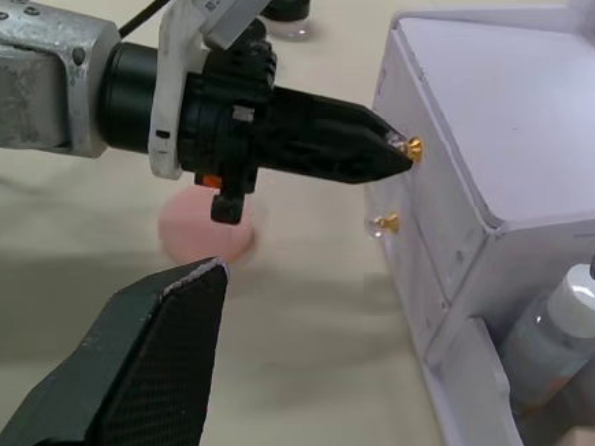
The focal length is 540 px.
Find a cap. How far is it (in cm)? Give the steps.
Location: (575, 307)
Endpoints: (563, 279), (590, 337)
Apparent size = √((590 - 563)² + (337 - 279)²) = 64 px
Actual size ≈ 2.4 cm
Distance from the camera = focal length × actual size / apparent size = 540 × 2.4 / 64 = 20.2 cm
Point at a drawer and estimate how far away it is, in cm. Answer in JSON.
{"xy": [453, 234], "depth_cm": 24.1}
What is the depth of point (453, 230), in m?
0.24
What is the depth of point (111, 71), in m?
0.23
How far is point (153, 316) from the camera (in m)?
0.07
